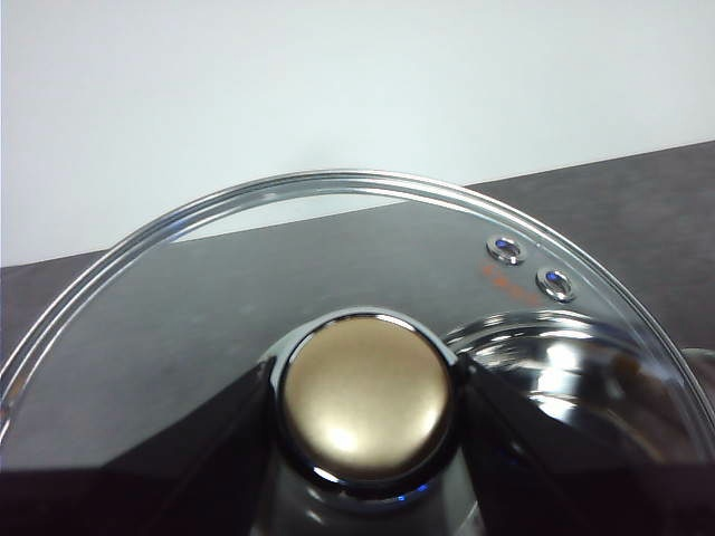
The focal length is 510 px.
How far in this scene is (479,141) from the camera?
845 millimetres

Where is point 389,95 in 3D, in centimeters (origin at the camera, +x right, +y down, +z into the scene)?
(3.5, -26.4, 77.1)

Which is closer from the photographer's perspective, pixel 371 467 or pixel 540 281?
pixel 371 467

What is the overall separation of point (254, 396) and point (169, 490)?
36 millimetres

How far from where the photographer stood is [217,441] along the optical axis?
87mm

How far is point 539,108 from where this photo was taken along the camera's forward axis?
0.832 meters

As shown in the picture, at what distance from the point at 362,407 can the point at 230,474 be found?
0.028 metres

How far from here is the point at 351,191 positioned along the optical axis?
0.220 metres

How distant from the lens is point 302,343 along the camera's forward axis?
4.42 inches

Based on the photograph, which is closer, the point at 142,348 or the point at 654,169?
the point at 142,348

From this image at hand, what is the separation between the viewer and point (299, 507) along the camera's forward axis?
4.38 inches

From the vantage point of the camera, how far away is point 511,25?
74.7 centimetres

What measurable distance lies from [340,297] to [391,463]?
556mm

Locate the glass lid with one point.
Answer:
[336,247]

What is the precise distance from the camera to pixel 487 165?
87.7 centimetres

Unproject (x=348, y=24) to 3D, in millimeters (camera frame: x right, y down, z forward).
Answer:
(-25, -340, 706)

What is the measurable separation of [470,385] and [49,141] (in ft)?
2.611

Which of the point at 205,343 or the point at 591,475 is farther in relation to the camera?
the point at 205,343
